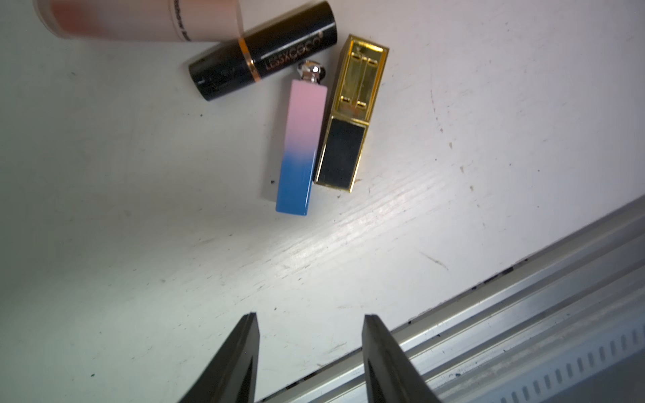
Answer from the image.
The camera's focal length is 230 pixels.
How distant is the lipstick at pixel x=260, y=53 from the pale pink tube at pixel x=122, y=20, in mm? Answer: 68 mm
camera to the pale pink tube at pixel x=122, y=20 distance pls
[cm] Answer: 11.0 cm
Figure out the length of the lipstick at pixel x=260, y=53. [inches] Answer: 3.1 in
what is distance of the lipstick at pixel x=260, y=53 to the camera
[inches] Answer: 4.6 in
